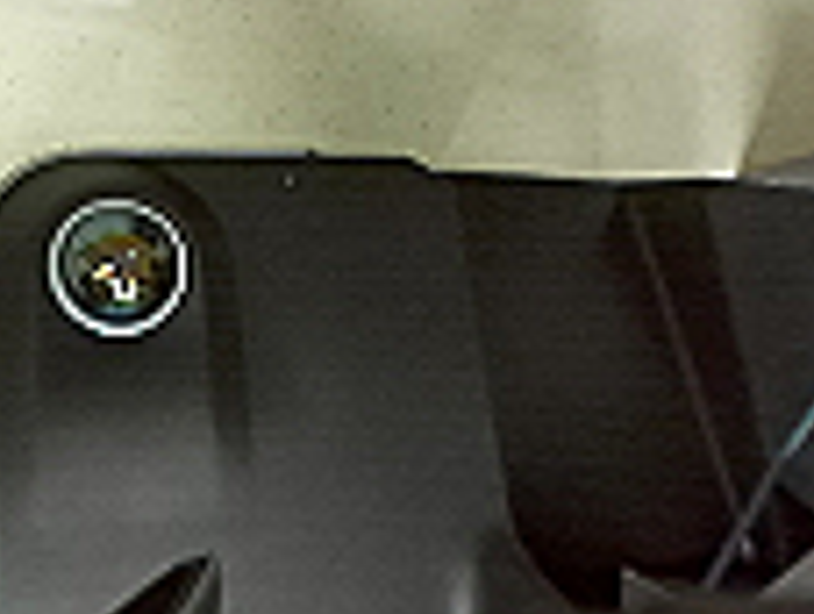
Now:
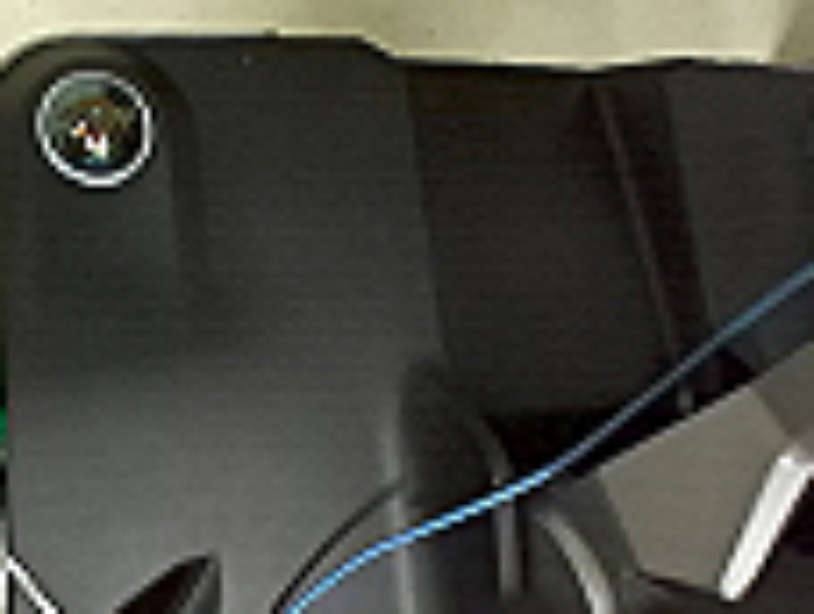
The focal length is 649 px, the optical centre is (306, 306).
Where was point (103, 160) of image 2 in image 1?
[129, 307]
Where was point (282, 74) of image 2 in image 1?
[327, 196]
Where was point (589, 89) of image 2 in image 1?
[620, 201]
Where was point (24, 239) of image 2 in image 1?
[24, 400]
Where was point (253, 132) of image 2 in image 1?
[296, 262]
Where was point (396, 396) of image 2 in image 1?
[464, 575]
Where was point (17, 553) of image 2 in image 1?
out of view
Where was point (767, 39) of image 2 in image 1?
[736, 136]
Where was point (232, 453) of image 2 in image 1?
out of view
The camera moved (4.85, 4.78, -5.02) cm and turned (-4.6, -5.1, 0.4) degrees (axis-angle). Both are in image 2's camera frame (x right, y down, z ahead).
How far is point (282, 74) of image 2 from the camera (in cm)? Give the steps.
In image 1: (327, 196)
Lens distortion: small
With the camera's turn undone = (327, 196) rotated by (4.6, 5.1, -0.4) degrees = (385, 140)
Parallax in x = 385 - 282 = 103 px
Pixels from centre = 385 - 306 = 79 px
Depth = (focal length × move right - pixels from centre × move ahead) / parallax = (649 × 4.85 - 79 × (-5.02)) / 103 = (3147.65 - (-396.58)) / 103 = 3544.23 / 103 = 34.4 cm
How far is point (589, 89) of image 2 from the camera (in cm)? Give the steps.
In image 1: (620, 201)
Lens distortion: small
With the camera's turn undone = (620, 201) rotated by (4.6, 5.1, -0.4) degrees = (700, 137)
Parallax in x = 700 - 589 = 111 px
Pixels from centre = 700 - 306 = 394 px
Depth = (focal length × move right - pixels from centre × move ahead) / parallax = (649 × 4.85 - 394 × (-5.02)) / 111 = (3147.65 - (-1977.88)) / 111 = 5125.53 / 111 = 46.2 cm
